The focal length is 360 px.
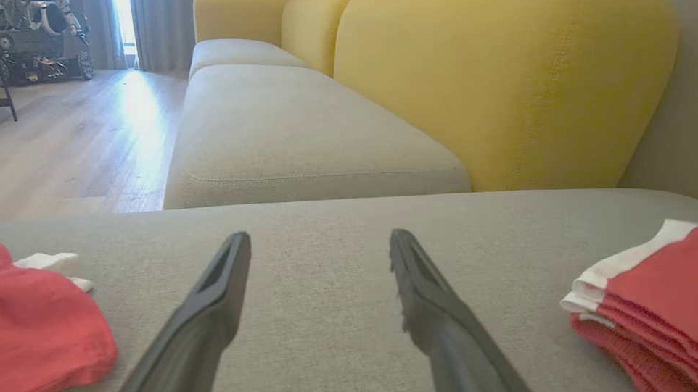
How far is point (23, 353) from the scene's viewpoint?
6.60 inches

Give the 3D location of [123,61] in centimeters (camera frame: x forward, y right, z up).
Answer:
(308.0, -206.3, 123.8)

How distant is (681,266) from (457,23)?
0.715 m

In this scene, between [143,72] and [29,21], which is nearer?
[29,21]

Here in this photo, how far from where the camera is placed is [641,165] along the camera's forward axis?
0.759 meters

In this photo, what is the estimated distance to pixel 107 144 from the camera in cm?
149.6

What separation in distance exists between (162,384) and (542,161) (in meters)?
0.740

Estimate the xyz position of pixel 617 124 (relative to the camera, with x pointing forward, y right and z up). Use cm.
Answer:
(68.7, 49.1, 13.1)

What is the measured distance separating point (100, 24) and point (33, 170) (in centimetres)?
241.0

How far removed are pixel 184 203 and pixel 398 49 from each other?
0.774m

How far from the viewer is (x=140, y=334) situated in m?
0.214

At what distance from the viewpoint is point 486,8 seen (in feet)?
2.433

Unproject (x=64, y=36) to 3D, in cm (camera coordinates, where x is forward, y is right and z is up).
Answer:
(253.3, -219.5, 124.6)

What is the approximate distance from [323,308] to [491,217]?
0.817 ft

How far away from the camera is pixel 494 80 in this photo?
708mm

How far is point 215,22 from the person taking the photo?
8.325ft

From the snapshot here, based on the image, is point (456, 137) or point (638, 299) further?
point (456, 137)

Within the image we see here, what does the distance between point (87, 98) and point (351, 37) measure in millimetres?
1851

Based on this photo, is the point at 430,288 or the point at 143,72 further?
the point at 143,72

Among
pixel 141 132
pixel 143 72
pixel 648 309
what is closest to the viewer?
pixel 648 309

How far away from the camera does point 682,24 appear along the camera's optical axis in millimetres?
675

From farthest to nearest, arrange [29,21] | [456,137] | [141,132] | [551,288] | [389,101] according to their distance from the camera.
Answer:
[29,21], [141,132], [389,101], [456,137], [551,288]

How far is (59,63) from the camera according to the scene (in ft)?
8.081
